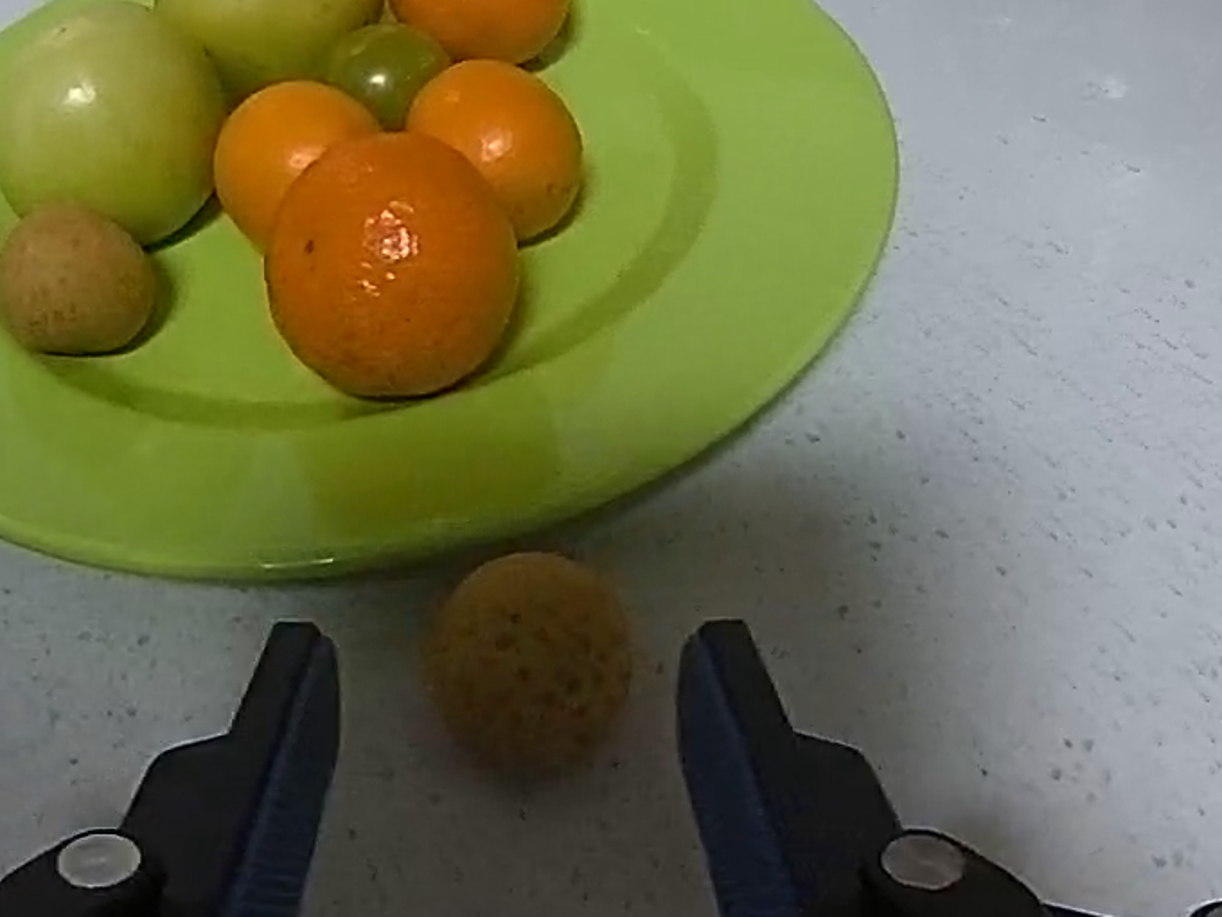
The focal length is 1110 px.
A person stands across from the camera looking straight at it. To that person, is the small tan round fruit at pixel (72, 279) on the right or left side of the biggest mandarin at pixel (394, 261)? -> right
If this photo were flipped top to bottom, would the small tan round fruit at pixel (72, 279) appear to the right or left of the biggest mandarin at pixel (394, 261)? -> left
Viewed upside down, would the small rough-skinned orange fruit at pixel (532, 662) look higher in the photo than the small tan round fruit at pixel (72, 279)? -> yes
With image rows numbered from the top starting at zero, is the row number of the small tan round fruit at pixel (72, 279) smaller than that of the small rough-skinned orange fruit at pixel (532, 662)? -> yes
